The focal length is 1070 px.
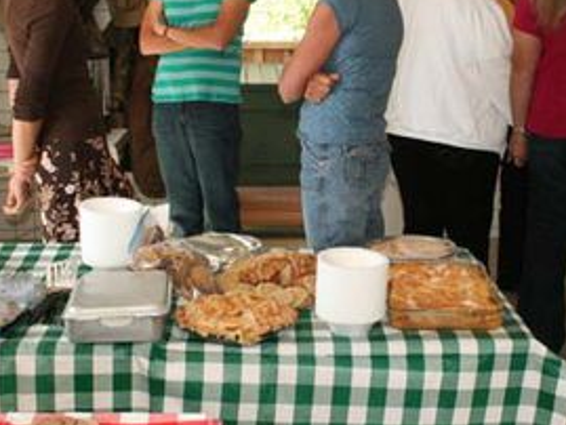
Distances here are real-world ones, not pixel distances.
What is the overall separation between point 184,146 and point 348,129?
839 mm

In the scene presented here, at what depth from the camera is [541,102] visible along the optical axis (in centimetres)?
319

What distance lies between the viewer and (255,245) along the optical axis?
230 cm

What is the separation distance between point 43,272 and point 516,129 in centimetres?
175

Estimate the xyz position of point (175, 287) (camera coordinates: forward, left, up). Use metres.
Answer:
(2.08, 0.21, -0.14)

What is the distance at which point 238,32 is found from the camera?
3.21 m

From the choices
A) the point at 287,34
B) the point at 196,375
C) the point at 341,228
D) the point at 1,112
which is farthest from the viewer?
the point at 287,34

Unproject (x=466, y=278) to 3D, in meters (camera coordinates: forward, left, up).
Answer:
(2.03, -0.35, -0.13)

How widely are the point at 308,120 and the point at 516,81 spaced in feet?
2.94

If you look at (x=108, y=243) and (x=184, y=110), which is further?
(x=184, y=110)

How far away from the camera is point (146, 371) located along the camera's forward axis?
73.2 inches

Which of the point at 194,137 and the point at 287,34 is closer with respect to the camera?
the point at 194,137

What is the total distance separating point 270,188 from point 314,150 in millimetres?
3022

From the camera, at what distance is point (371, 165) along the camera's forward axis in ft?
8.72

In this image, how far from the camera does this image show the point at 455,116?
3324 mm

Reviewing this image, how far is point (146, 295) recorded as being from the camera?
190cm

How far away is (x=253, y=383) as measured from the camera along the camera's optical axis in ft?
6.13

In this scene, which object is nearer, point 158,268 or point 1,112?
point 158,268

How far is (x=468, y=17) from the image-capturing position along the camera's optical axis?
3238 millimetres

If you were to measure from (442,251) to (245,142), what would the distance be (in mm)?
3283

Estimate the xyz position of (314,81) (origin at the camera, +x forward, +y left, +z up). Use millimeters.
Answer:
(2557, -76, 317)

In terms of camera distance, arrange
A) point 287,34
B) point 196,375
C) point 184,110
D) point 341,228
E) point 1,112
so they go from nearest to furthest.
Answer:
point 196,375 < point 341,228 < point 184,110 < point 1,112 < point 287,34

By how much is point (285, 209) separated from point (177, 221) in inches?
85.8
